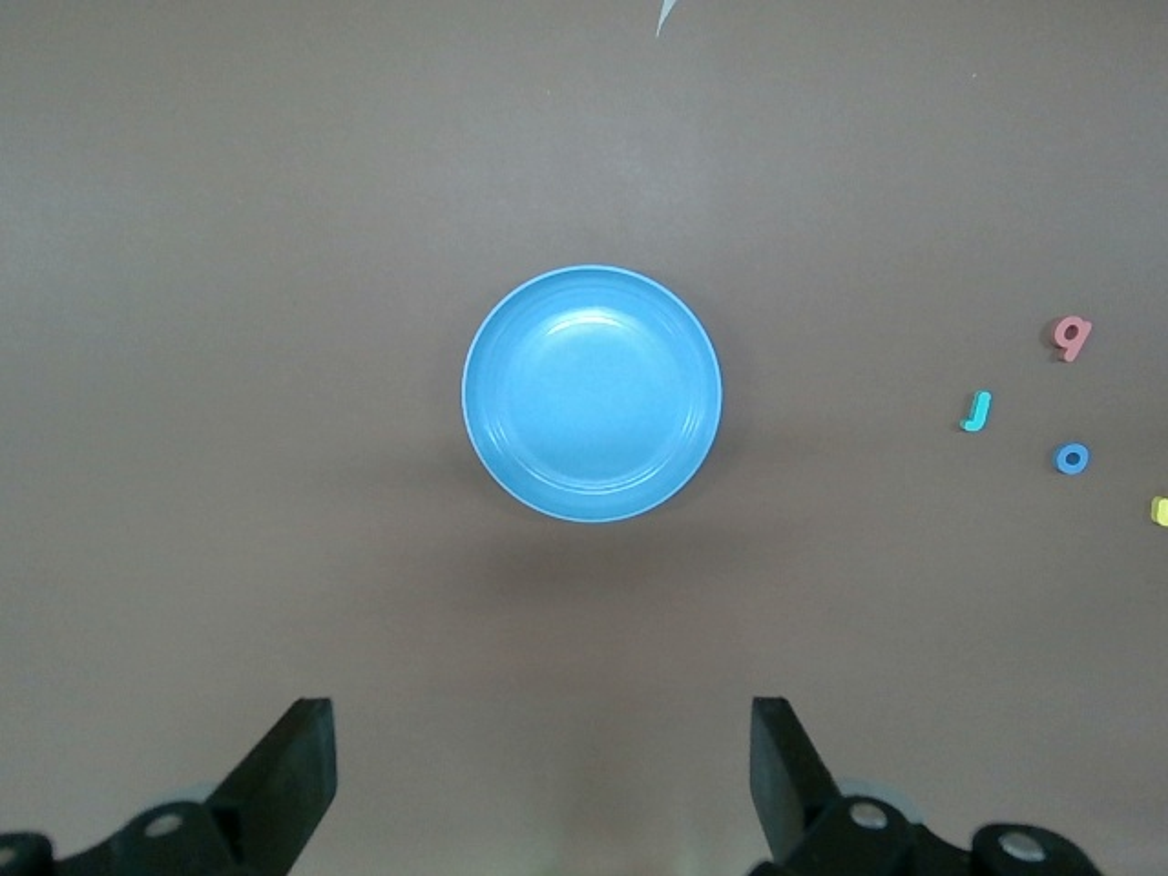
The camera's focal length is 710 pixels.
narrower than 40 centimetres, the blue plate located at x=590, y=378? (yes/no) yes
